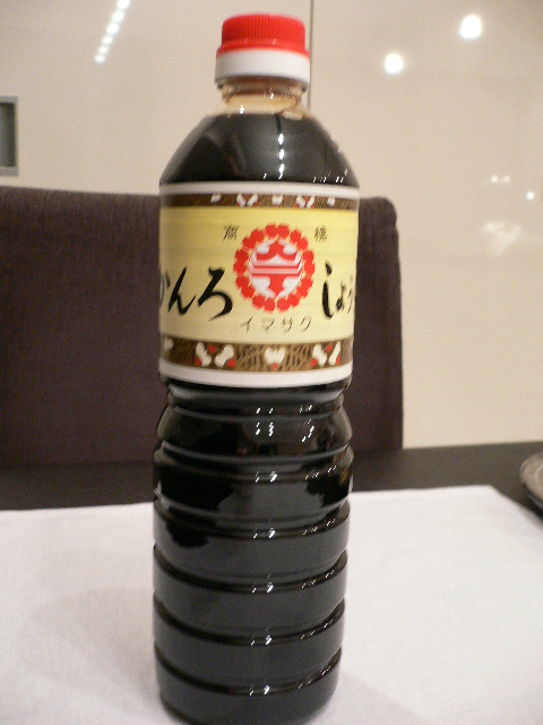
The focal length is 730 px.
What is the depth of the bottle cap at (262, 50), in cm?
27.8
